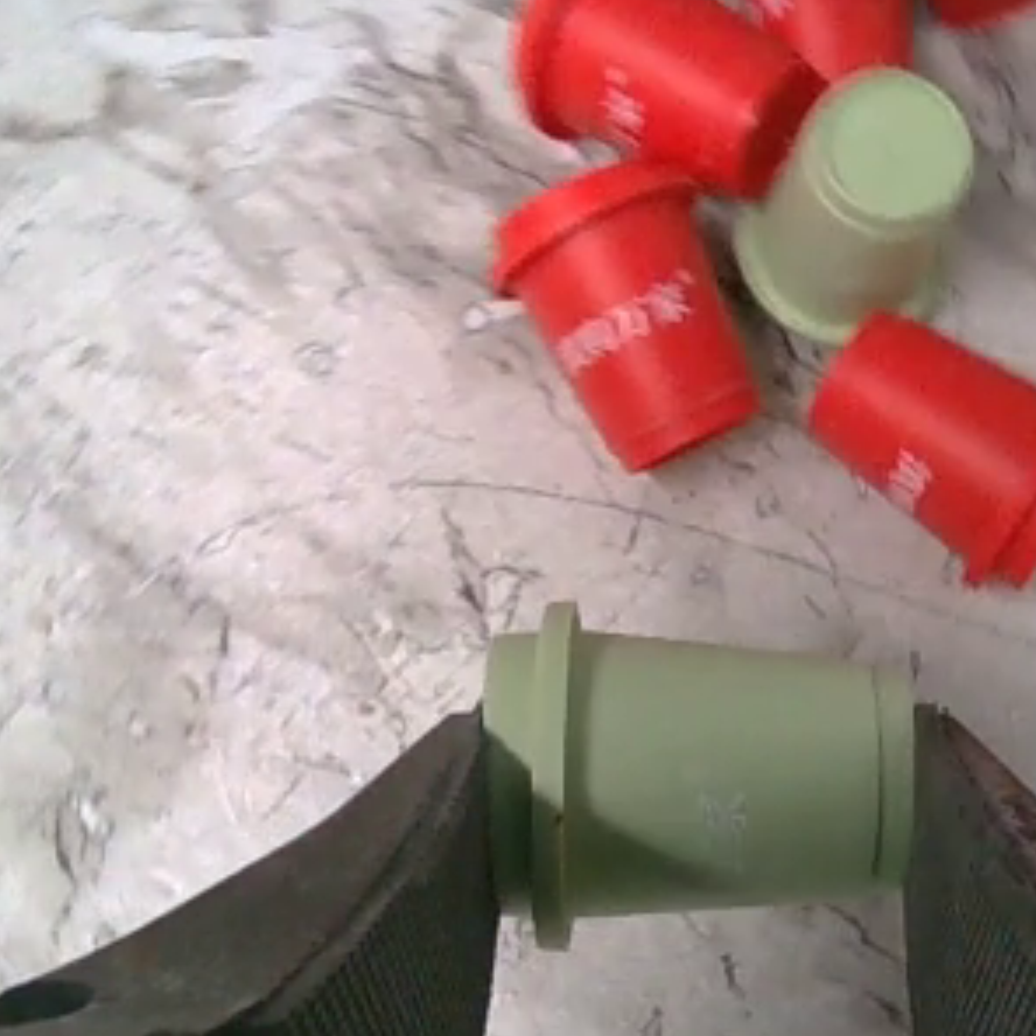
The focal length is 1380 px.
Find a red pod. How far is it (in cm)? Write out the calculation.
Pixel: (603, 264)
Opposite edges: (573, 178), (668, 460)
Span in the image = √((668 - 573)² + (460 - 178)²) = 298 px
True span ≈ 4.4 cm
Depth = focal length × true span / span in the image = 1380 × 4.4 / 298 = 20.4 cm
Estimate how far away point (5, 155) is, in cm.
22.9
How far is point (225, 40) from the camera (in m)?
0.239
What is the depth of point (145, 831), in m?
0.208
